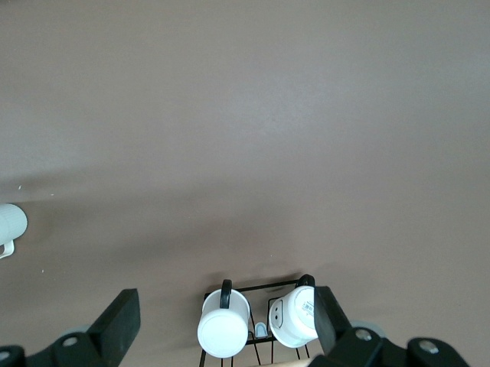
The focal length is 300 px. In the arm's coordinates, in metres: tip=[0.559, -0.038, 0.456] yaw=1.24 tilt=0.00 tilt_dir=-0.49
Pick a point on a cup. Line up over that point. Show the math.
Cup: at (223, 324)
Going straight down, the gripper lands at: (239, 187)
Gap right in the picture ≈ -0.027 m
Gap up in the picture ≈ -0.216 m
Picture right, in the arm's axes = (cos(yaw), sin(yaw)) = (cos(1.24), sin(1.24)) = (0.325, 0.946)
Picture up, in the arm's axes = (-sin(yaw), cos(yaw)) = (-0.946, 0.325)
Move = gap right × picture right + gap up × picture up = -0.027 × (0.325, 0.946) + (-0.216) × (-0.946, 0.325) = (0.196, -0.096) m
Goal = tip + move = (0.559, -0.038) + (0.196, -0.096) = (0.755, -0.134) m
Distance to move = √(0.196² + (-0.096)²) = 0.218 m
Lined up before moving (within 0.02 m)? 0.218 ≥ 0.02, so no
